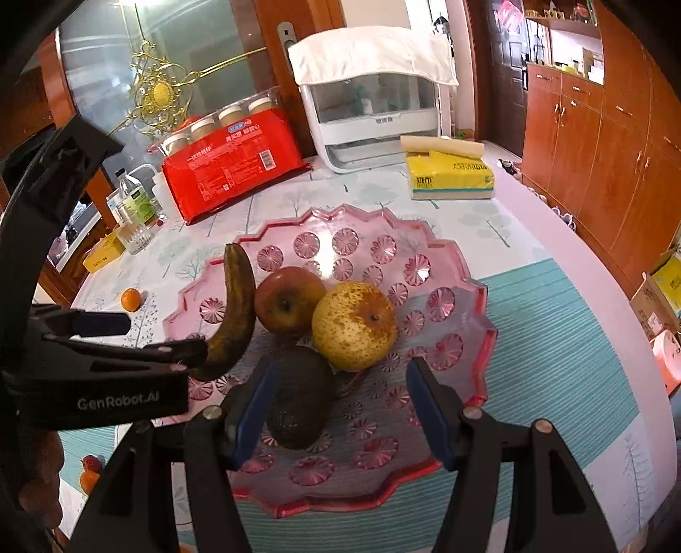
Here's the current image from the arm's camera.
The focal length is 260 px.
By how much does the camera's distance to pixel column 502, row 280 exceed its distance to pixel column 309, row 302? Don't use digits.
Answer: three centimetres
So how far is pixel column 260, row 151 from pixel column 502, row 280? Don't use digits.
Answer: forty-nine centimetres
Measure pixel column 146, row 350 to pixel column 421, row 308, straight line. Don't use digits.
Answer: twenty centimetres
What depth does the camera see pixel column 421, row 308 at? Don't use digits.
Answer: twenty-one centimetres
